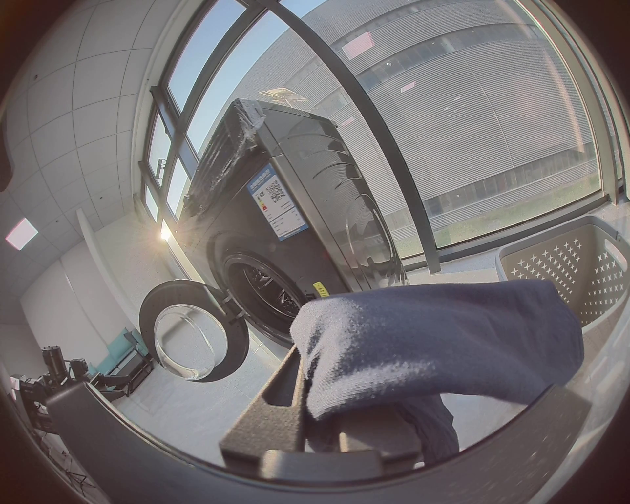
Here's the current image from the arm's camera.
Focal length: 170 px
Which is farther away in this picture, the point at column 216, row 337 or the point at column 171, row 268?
The point at column 171, row 268.
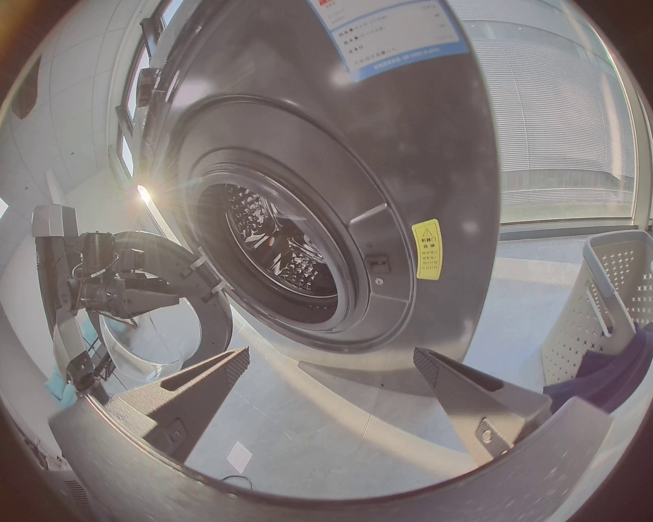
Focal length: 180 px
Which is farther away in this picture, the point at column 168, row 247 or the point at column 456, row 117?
The point at column 168, row 247.
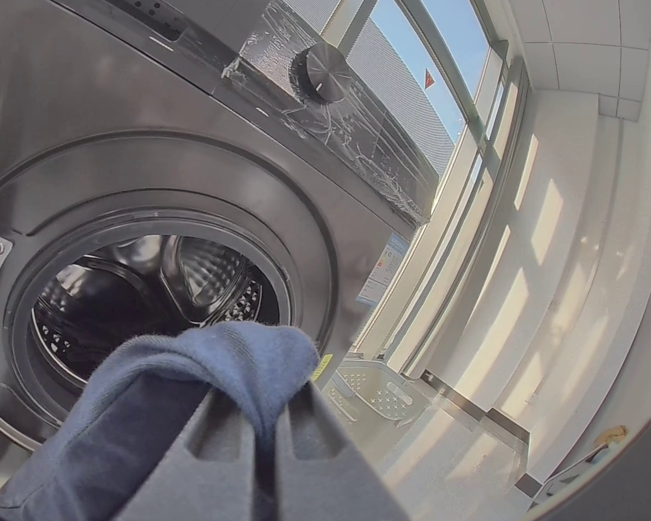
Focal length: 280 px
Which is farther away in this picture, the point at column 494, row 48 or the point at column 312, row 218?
The point at column 494, row 48.
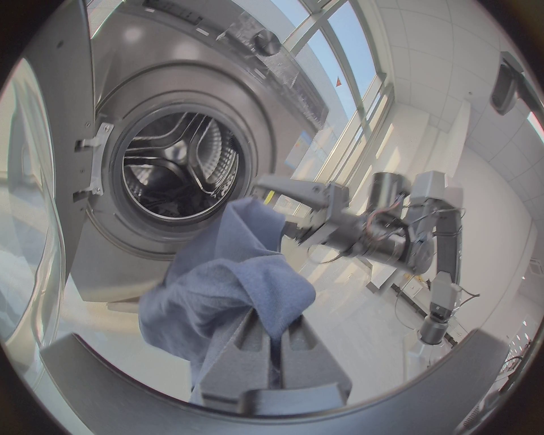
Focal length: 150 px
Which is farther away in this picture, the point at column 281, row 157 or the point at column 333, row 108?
The point at column 333, row 108.
